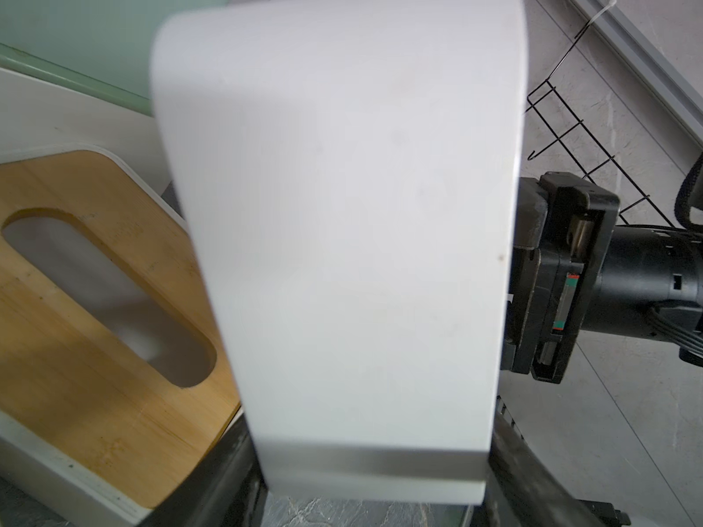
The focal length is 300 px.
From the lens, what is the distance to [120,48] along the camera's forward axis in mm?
164

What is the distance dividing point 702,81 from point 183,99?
67.3 centimetres

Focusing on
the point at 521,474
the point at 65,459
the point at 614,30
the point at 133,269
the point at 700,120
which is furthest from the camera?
the point at 614,30

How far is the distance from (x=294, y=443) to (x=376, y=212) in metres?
0.060

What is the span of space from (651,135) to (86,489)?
27.32 inches

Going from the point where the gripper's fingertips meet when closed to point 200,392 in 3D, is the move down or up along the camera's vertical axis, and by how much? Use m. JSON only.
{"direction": "down", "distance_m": 0.021}

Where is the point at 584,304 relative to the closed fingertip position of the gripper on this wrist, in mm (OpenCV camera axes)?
(105, -29, 38)

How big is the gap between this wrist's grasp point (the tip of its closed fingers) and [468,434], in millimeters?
35

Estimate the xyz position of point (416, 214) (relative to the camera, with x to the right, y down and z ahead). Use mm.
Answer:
(11, -8, 49)

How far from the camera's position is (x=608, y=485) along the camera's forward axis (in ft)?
1.617

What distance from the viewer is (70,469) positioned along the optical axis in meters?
0.130

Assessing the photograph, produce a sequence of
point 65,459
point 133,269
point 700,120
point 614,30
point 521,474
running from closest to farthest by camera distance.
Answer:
point 521,474 → point 65,459 → point 133,269 → point 700,120 → point 614,30

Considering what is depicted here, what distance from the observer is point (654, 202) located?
1.382ft

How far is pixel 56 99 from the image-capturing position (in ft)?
0.546

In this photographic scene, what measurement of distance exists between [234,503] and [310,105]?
0.282 feet

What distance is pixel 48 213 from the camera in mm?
166

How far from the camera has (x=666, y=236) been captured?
135mm

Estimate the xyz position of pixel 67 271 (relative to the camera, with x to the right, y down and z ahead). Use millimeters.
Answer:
(-144, 4, 162)

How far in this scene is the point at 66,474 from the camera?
129 millimetres

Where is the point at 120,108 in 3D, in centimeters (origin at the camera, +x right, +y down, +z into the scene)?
(-13.7, -8.7, 18.4)

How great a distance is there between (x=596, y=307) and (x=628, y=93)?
1.665 ft

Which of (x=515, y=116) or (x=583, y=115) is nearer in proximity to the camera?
(x=515, y=116)

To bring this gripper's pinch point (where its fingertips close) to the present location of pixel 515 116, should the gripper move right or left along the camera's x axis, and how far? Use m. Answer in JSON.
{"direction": "right", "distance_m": 0.018}

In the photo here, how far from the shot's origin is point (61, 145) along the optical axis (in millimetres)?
185

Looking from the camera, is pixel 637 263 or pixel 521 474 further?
pixel 637 263

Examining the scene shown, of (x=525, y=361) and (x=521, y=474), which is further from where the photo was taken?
(x=525, y=361)

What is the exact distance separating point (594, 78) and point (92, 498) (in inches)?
28.02
